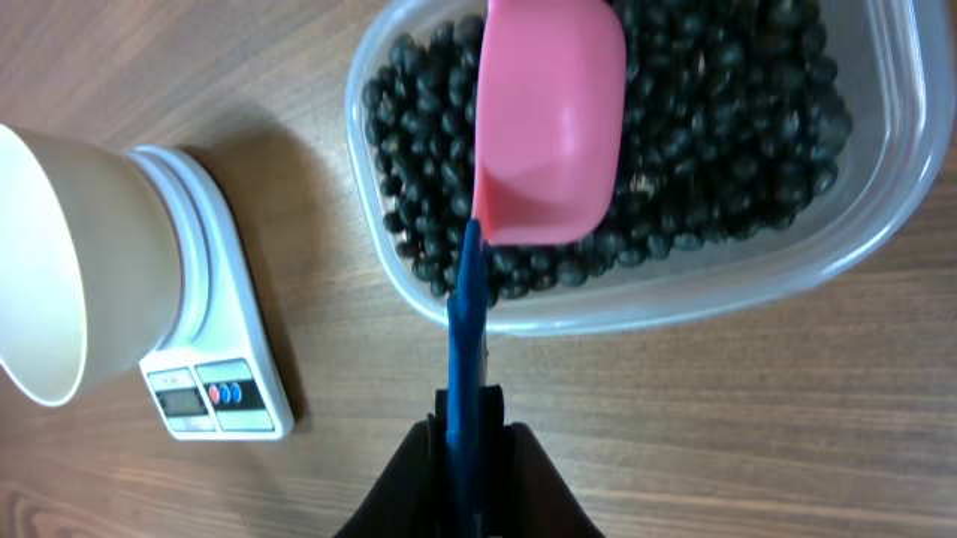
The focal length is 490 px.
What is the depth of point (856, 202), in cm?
11.4
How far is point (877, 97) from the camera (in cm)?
11.0
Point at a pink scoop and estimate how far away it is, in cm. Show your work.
Position in the image: (554, 67)
Edge pixels: (477, 119), (621, 125)
Size in the image = √((621 − 477)² + (125 − 119)²) = 144 px
Real size ≈ 3.9 cm
Distance = focal length × real size / size in the image = 490 × 3.9 / 144 = 13.3 cm
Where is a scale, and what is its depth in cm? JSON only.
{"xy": [211, 375], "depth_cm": 34.3}
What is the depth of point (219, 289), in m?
0.315
